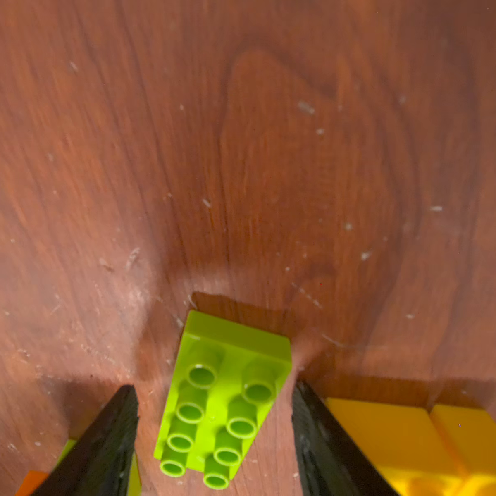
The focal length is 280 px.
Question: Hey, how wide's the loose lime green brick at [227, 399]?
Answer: around 0.03 m

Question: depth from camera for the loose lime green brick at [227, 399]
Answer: around 0.08 m

